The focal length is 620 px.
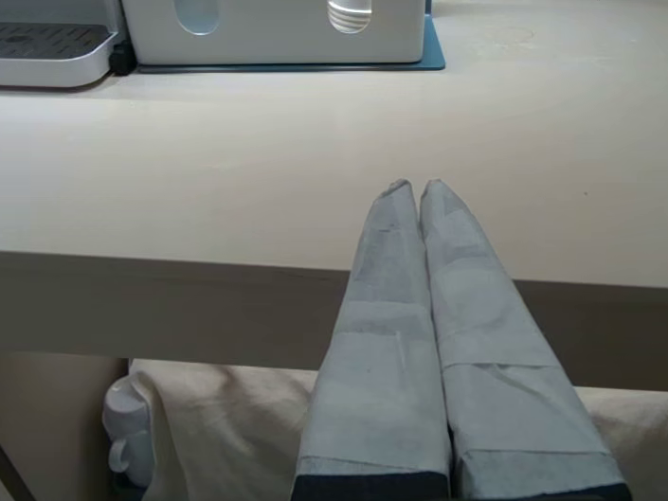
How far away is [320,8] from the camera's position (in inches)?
21.50

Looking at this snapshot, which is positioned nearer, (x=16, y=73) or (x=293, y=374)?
(x=16, y=73)

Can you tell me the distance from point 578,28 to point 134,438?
658 mm

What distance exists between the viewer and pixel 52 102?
1.770ft

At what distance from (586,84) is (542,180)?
0.179 metres

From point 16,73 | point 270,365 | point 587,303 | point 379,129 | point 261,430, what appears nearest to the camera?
point 587,303

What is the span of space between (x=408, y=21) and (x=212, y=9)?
0.579 feet

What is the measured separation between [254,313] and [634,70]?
0.430m

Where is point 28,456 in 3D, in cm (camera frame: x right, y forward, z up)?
(-28.1, 58.5, -19.1)

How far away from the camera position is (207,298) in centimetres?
38.0

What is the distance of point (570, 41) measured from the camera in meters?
0.626

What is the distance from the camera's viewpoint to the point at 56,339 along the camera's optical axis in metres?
0.433

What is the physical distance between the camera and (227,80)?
1.860ft

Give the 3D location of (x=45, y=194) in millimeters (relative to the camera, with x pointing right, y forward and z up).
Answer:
(-195, 426, 38)

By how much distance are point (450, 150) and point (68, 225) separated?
268 millimetres

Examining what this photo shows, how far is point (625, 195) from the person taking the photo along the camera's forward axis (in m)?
0.402

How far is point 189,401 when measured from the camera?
2.220 feet

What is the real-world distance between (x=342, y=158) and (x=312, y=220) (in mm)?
78

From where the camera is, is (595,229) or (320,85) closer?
(595,229)

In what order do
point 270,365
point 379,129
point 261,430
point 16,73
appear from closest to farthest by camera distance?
1. point 270,365
2. point 379,129
3. point 16,73
4. point 261,430

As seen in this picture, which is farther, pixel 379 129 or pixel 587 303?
pixel 379 129

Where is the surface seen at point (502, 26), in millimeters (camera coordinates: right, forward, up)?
(185, 661, 245)

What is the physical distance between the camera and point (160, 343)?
0.417 m
